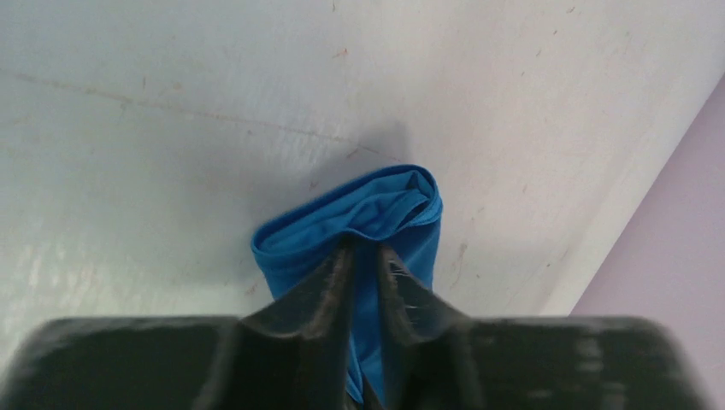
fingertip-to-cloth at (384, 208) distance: 0.019 m
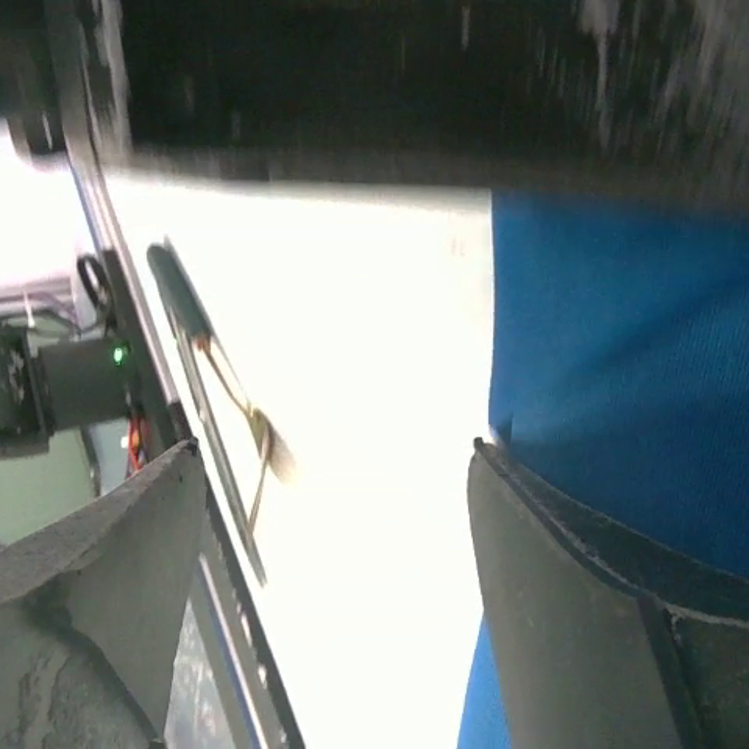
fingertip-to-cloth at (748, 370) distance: 0.083 m
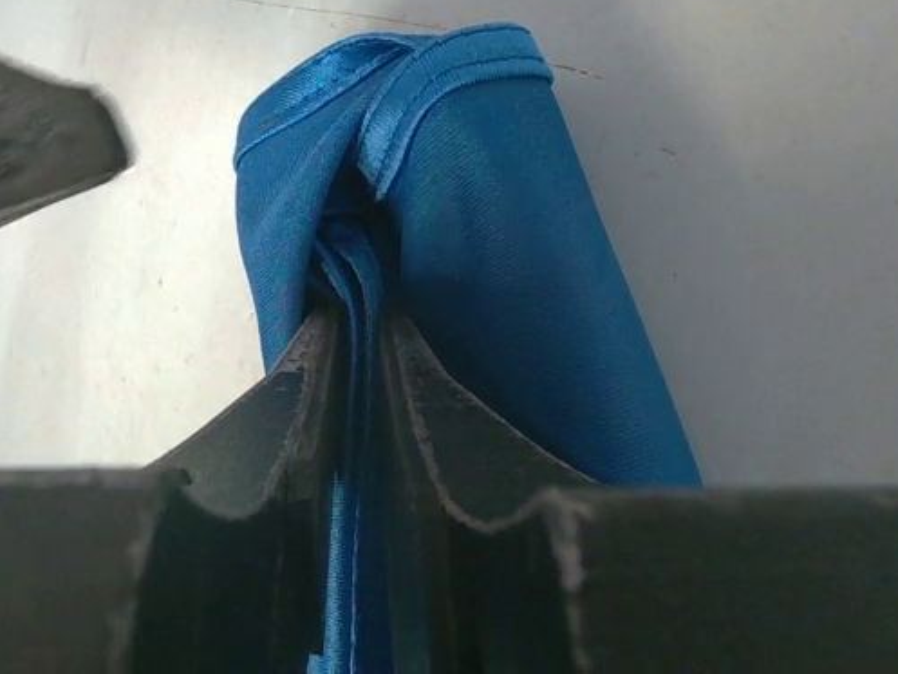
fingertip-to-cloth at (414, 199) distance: 0.032 m
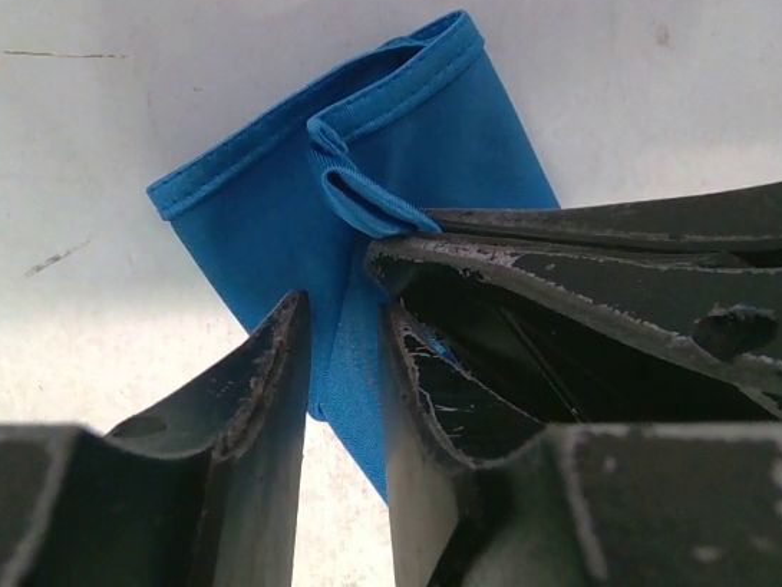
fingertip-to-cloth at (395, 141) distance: 0.044 m
